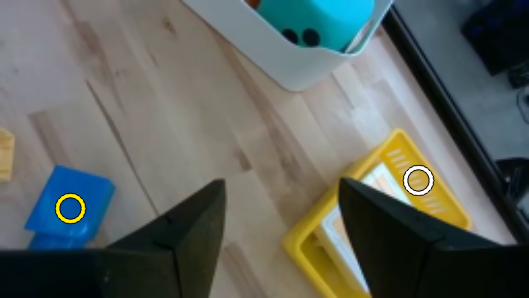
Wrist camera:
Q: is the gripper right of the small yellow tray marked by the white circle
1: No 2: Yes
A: 1
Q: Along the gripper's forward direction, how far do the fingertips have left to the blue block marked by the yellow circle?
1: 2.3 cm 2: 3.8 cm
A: 2
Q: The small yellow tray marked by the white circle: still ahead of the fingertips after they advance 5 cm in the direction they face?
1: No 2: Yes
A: 2
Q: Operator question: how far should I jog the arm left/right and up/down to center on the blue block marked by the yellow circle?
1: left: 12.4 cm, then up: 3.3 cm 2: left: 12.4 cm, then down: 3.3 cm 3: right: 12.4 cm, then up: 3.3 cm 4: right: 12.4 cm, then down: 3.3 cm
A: 2
